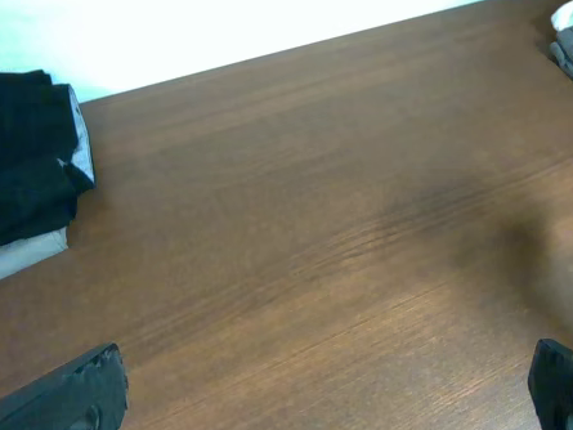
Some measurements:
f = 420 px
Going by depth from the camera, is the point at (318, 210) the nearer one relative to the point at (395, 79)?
Yes

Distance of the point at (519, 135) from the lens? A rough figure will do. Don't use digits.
Twenty-three inches

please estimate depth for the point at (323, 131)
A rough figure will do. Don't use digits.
Twenty-four inches

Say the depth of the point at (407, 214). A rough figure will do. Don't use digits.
Twenty inches

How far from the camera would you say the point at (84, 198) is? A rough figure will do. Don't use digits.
Twenty-two inches

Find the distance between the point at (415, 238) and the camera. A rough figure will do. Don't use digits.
Nineteen inches

